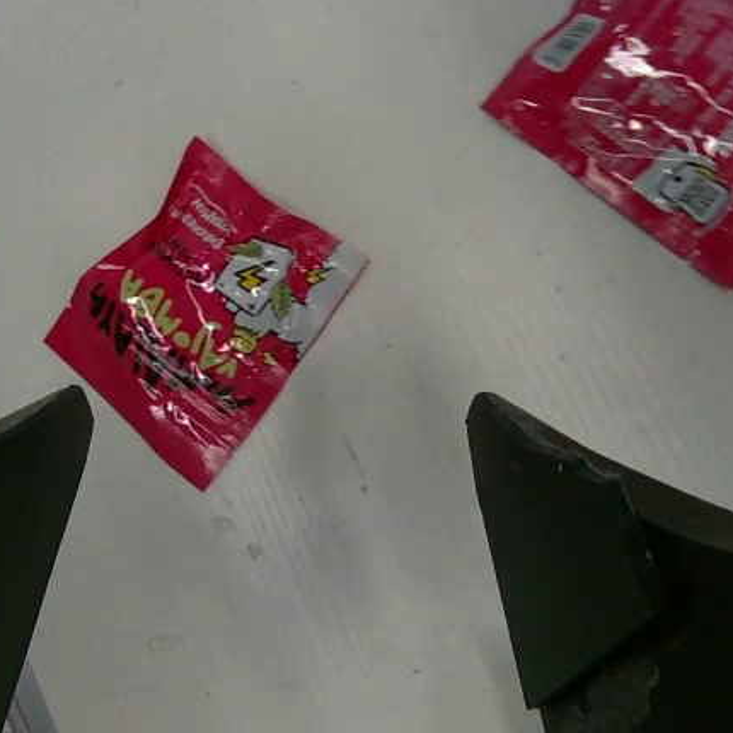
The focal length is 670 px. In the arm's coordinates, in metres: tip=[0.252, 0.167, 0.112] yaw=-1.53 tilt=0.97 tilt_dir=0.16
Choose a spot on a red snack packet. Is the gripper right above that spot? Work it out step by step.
Red snack packet: at (689, 89)
Where the gripper would land: (334, 397)
Offset right in the picture ~ 0.119 m
Offset up in the picture ~ 0.103 m
Picture right, in the arm's axes = (cos(yaw), sin(yaw)) = (cos(-1.53), sin(-1.53)) = (0.041, -0.999)
Picture up, in the arm's axes = (-sin(yaw), cos(yaw)) = (0.999, 0.041)
Move = offset right * picture right + offset up * picture up = 0.119 * (0.041, -0.999) + 0.103 * (0.999, 0.041) = (0.108, -0.115) m
Goal = tip + move = (0.252, 0.167) + (0.108, -0.115) = (0.360, 0.052) m
Distance to move = sqrt(0.108**2 + (-0.115)**2) = 0.158 m
Lined up (within 0.02 m)? 0.158 >= 0.02, so no
